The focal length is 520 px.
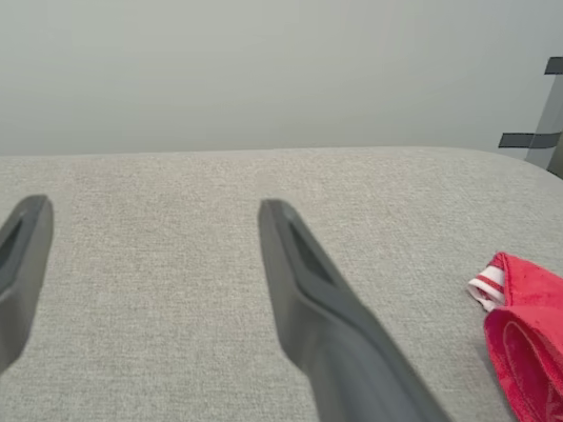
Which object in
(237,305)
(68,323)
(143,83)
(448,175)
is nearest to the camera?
(68,323)

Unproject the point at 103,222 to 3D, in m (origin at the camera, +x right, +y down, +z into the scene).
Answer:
(-0.122, 0.010, 0.348)

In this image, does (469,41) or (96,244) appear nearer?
(96,244)

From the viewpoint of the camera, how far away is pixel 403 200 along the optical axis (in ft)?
1.39

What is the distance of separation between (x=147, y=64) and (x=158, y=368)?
42.0 cm

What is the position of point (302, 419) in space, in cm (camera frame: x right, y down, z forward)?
(0.8, 9.4, 25.2)

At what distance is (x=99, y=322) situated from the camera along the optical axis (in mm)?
273

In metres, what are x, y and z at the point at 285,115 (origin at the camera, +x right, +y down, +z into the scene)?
(0.004, -0.115, 0.641)

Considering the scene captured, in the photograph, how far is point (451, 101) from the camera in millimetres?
653

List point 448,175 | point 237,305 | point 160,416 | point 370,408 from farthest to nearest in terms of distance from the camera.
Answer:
point 448,175 → point 237,305 → point 160,416 → point 370,408

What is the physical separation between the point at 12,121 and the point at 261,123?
12.62 inches

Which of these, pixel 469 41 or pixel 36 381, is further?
pixel 469 41

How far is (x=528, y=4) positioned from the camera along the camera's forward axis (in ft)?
1.95

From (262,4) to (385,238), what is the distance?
1.026 ft

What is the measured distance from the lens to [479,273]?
339mm

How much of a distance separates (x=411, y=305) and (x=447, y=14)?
15.19 inches

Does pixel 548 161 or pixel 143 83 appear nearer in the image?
pixel 143 83

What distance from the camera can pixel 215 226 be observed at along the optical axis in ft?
1.18

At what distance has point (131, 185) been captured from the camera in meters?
0.40

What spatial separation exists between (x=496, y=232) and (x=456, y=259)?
0.169 ft

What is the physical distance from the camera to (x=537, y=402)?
0.27 metres

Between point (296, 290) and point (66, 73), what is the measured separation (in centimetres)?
57.7

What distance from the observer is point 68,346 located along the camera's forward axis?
25.7 centimetres
